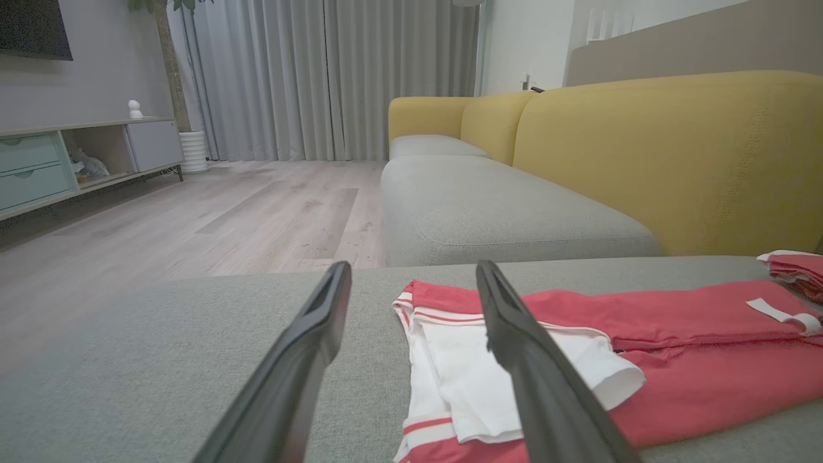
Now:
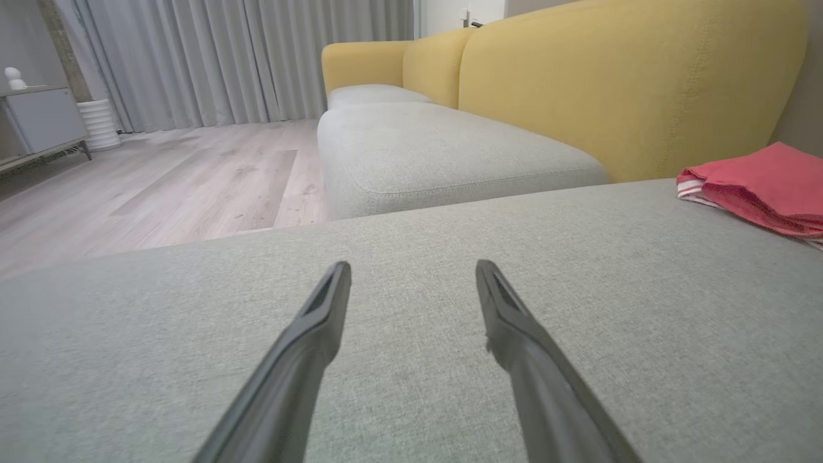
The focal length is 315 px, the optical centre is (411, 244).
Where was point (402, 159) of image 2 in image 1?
[463, 215]
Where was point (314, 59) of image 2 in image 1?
[380, 106]
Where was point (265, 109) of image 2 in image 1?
[332, 149]
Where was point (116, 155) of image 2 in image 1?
[203, 179]
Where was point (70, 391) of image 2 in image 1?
[241, 377]
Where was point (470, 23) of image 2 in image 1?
[530, 87]
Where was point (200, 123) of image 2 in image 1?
[276, 157]
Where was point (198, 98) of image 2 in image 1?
[277, 136]
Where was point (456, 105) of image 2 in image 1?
[511, 162]
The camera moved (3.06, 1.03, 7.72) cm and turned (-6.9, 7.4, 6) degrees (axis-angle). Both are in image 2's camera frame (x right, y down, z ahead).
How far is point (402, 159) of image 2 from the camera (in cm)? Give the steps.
In image 1: (463, 215)
Lens distortion: small
Corrected for the turn = (463, 215) rotated by (6.9, -7.4, -6) degrees = (417, 174)
Shift in x = 417 - 402 = 15 px
Pixels from centre = 417 - 411 = 6 px
Depth = (focal length * move right - pixels from centre * move ahead) / shift = (315 * 3.06 - 6 * 7.72) / 15 = (963.9 - 46.32) / 15 = 917.58 / 15 = 61.2 cm
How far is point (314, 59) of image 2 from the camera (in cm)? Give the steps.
In image 1: (380, 106)
Lens distortion: small
Corrected for the turn = (380, 106) rotated by (6.9, -7.4, -6) degrees = (317, 60)
Shift in x = 317 - 314 = 3 px, too small to triangulate
Depth by eye ≈ 306.2 cm
